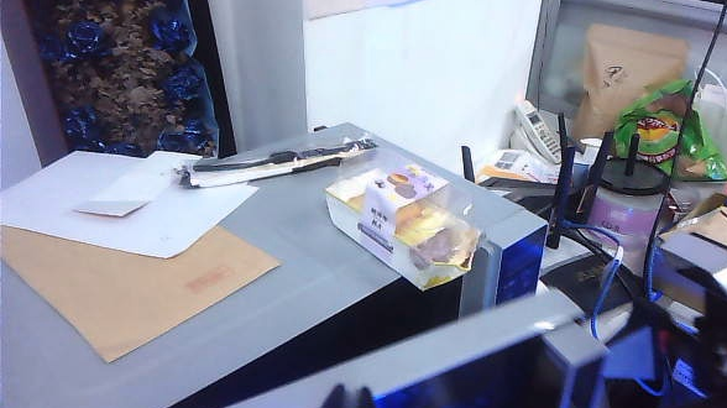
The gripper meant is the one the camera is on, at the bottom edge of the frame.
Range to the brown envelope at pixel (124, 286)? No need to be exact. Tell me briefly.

Roughly 17 in from the viewpoint.

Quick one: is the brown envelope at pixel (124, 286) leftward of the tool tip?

Yep

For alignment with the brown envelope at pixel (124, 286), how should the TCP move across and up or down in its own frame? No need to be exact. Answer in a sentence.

It's 8 in to the left and 8 in down in the gripper's frame.

